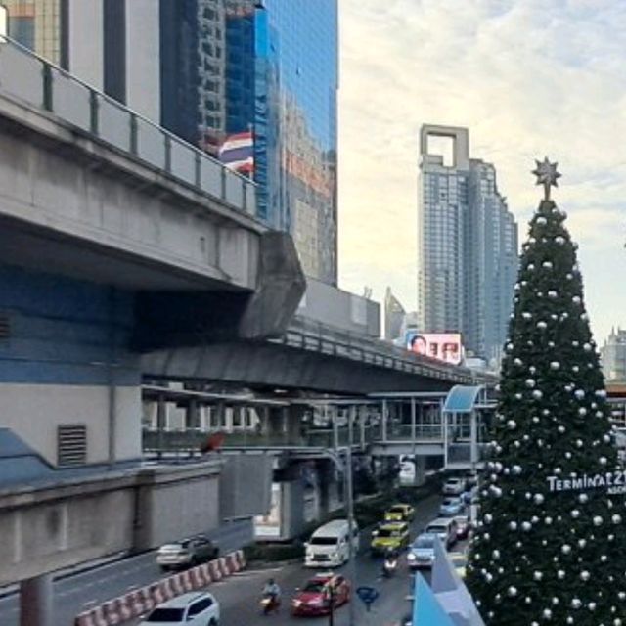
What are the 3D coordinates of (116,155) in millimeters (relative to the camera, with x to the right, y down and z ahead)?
(-2469, -1989, 14023)

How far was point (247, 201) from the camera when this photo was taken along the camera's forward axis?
762 inches

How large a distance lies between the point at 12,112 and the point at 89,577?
27.8 metres

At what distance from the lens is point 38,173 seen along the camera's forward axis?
12789 millimetres

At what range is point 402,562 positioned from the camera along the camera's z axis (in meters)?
42.9

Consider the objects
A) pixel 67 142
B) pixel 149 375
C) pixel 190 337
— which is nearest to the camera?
pixel 67 142

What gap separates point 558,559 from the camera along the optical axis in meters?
15.8

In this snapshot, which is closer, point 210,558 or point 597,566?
point 597,566

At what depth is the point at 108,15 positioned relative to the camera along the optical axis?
71.4 metres

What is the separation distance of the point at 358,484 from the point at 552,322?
5290 cm

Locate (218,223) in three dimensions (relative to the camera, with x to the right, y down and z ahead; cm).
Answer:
(-152, -145, 1798)

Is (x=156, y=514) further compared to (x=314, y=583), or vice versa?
(x=314, y=583)

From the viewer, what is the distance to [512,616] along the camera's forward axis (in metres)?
15.8

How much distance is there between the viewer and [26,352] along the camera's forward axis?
16.4 metres

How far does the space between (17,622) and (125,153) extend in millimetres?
17639

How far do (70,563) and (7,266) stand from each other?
4818 mm

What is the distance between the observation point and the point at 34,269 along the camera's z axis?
1619 centimetres

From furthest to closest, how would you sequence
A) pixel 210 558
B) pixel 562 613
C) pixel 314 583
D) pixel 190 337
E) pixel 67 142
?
pixel 210 558 > pixel 314 583 > pixel 190 337 > pixel 562 613 > pixel 67 142

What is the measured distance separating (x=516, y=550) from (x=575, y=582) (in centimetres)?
92

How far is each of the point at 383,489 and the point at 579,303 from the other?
191ft

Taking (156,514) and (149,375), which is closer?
(156,514)

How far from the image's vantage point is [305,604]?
1254 inches

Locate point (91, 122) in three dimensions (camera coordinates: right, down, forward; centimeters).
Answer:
(-276, -237, 1389)
